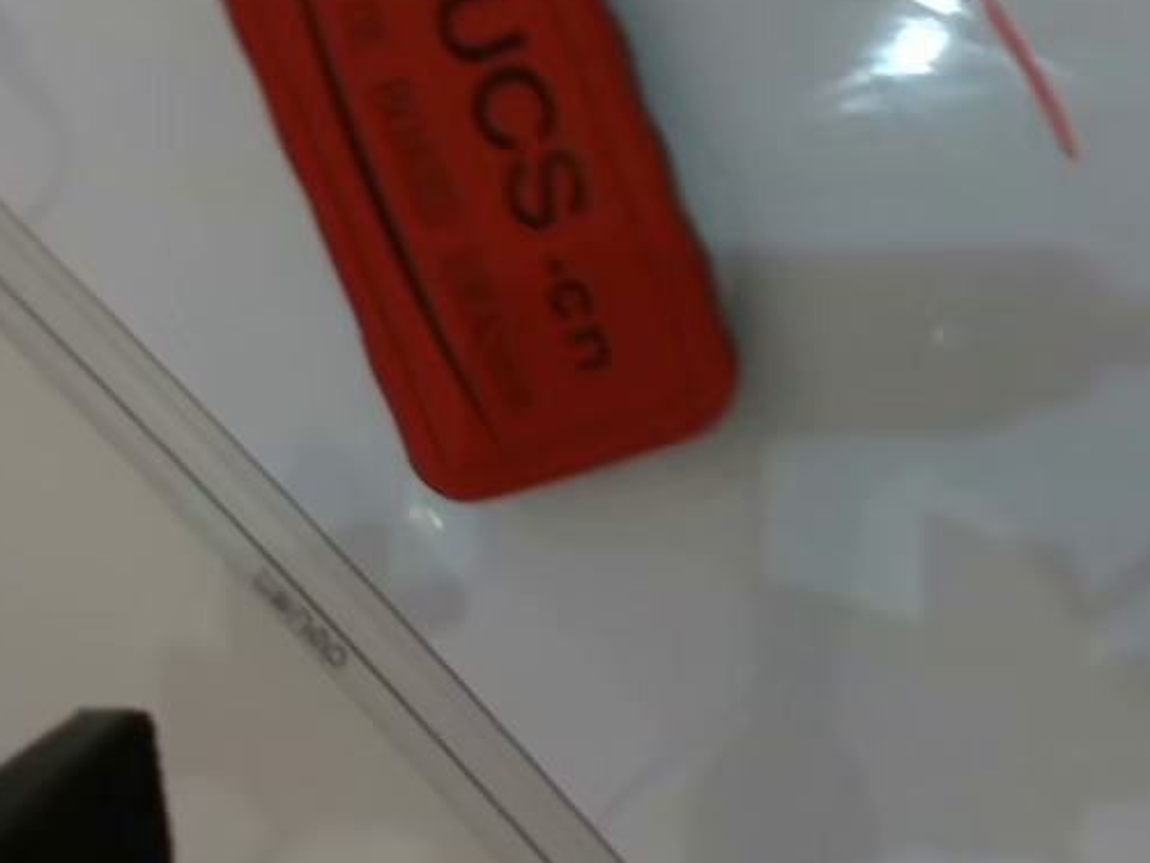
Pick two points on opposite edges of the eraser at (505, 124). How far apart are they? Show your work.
Real span ≈ 5.7 cm
Endpoints: (309, 199), (634, 76)
Apparent span = sqrt((634 - 309)^2 + (199 - 76)^2) = 347 px
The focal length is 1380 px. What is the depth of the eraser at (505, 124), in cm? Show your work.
Distance from the camera = focal length * real span / apparent span = 1380 * 5.7 / 347 = 22.7 cm
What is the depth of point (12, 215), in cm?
25.5
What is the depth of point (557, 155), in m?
0.22
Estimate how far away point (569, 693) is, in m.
0.26
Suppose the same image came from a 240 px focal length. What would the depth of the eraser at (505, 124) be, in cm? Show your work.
Distance from the camera = focal length * real span / apparent span = 240 * 5.7 / 347 = 3.9 cm
